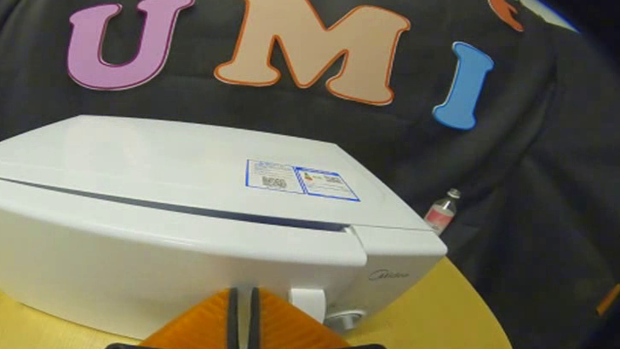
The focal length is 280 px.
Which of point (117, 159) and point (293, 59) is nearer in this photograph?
point (117, 159)

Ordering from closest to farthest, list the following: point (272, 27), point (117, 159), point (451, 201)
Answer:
point (117, 159) < point (272, 27) < point (451, 201)

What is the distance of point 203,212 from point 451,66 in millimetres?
646

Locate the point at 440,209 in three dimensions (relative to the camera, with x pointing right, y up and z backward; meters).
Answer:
(0.298, -0.080, -0.558)

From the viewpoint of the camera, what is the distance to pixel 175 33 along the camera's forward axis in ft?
1.332

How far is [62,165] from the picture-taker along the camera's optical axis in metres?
0.129

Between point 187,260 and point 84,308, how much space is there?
13.0 cm

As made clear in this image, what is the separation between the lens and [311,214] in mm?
159

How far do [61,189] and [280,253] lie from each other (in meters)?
0.132

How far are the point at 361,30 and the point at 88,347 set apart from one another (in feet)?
2.262

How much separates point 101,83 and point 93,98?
4.6 centimetres

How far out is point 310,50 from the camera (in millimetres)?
465

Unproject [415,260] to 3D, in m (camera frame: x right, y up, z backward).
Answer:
(0.070, -0.059, -0.157)

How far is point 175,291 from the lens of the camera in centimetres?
12.5

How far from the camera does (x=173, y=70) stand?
1.437 feet

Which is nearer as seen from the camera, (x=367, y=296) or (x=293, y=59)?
(x=367, y=296)

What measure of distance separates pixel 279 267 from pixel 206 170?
0.099m

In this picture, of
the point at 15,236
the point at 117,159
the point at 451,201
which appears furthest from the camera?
the point at 451,201

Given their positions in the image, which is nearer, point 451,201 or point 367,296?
point 367,296

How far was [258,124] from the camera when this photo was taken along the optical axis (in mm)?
517

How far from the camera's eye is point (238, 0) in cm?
40.2

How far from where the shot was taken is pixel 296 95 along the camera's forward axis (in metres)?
0.505

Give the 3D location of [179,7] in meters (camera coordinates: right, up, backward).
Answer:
(-0.218, 0.370, -0.381)
